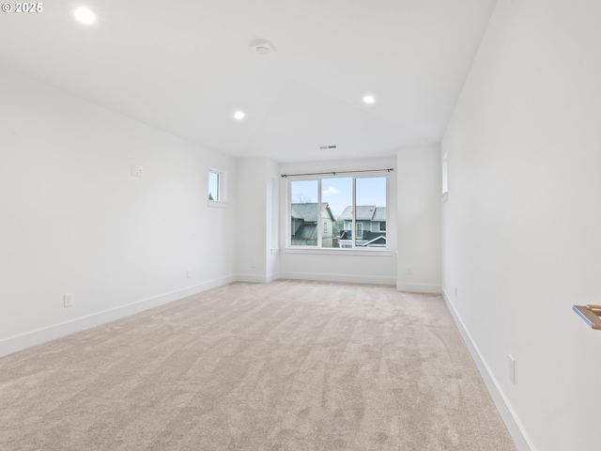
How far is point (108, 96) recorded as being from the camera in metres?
3.21

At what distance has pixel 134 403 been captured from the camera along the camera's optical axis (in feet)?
6.13

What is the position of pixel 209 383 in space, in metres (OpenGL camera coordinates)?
(-0.60, -1.06, -2.11)

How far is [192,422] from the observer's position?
1692 millimetres

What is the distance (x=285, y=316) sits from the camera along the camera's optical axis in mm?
3707

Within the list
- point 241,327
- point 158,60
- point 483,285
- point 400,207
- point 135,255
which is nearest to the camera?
point 483,285

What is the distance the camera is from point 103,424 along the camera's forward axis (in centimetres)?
168

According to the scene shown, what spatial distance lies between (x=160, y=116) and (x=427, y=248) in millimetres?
4299

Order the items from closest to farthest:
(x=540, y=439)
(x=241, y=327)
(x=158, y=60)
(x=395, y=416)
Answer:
1. (x=540, y=439)
2. (x=395, y=416)
3. (x=158, y=60)
4. (x=241, y=327)

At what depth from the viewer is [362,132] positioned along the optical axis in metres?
4.47

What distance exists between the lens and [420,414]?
1757mm

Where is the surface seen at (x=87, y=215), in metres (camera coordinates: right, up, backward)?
(-2.23, 0.10, -3.30)

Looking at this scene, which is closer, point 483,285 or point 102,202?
point 483,285

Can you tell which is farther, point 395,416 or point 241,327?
point 241,327

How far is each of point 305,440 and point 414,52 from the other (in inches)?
108

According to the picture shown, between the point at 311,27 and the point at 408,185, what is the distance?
3485 millimetres

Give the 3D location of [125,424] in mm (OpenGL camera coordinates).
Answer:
(-929, -1053, -1675)

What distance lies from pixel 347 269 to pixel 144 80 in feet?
14.5

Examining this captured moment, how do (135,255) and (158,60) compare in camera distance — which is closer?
(158,60)

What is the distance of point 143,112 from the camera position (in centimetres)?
366

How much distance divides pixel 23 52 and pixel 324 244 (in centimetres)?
499

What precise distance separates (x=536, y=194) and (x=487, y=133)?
3.05 feet

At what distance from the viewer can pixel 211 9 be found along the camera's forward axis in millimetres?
2096
